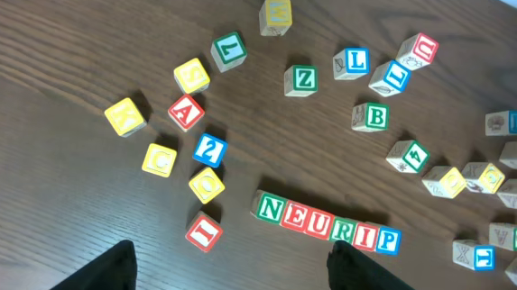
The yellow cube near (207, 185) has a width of 3 centimetres.
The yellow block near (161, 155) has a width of 3 centimetres.
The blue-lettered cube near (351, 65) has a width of 4 centimetres.
